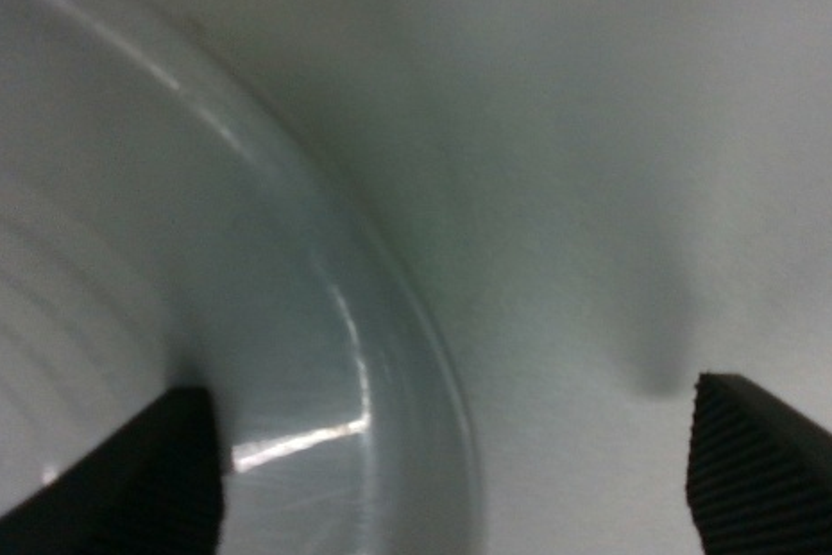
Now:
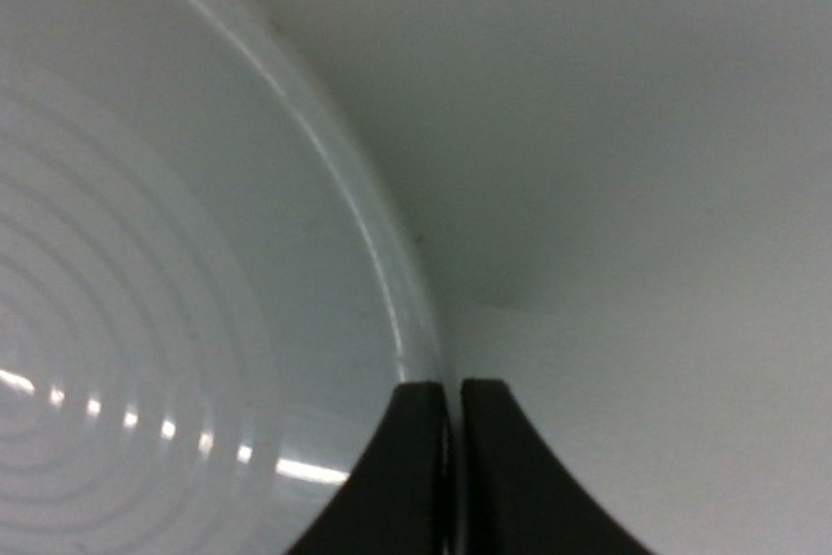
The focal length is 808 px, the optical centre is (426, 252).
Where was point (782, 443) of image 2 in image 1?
out of view
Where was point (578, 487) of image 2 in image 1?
on the gripper
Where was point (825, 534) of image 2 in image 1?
out of view
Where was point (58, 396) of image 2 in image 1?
out of view
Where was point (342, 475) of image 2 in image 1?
on the gripper
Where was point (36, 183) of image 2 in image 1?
out of view
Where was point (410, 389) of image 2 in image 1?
on the gripper
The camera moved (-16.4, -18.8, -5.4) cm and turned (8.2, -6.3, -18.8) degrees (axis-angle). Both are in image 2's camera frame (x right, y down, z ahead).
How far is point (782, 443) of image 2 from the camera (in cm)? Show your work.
Match in image 1: out of view, so can't triangulate
Estimated depth ≈ 13.9 cm
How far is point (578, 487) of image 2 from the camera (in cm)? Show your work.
Match in image 1: it moves with the camera, so can't triangulate
Estimated depth ≈ 8.7 cm
